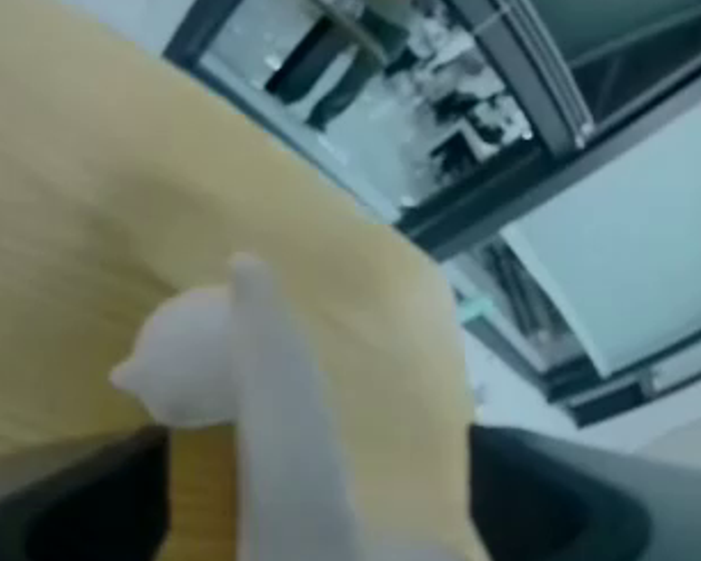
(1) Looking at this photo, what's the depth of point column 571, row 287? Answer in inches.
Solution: 52 in.
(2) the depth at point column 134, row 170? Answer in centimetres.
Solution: 17 cm.
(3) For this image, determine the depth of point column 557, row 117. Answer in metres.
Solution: 0.74 m.
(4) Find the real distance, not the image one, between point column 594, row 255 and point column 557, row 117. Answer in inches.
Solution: 27 in.
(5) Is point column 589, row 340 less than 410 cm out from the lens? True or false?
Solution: True.
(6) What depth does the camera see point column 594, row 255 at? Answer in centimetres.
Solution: 119 cm.
